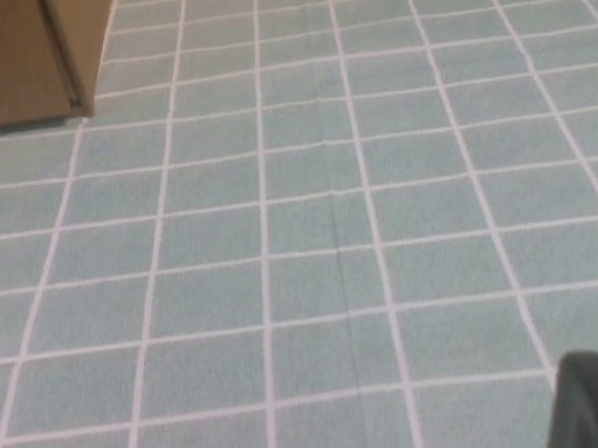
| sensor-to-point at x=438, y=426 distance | 25 cm |
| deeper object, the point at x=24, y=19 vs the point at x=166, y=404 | the point at x=24, y=19 |
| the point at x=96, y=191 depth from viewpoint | 36 cm |
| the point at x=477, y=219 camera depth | 32 cm |
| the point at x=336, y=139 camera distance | 38 cm |
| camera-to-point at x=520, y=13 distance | 46 cm |
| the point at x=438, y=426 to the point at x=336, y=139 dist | 17 cm |
